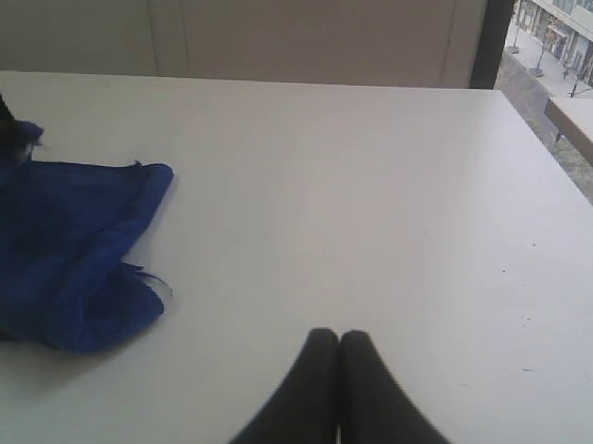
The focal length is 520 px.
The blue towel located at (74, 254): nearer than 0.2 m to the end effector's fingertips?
nope
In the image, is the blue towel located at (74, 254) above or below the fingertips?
above
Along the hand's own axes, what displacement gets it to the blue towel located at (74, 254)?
0.185 m to the left / 0.075 m down / 0.248 m forward
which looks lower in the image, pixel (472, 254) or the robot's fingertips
the robot's fingertips
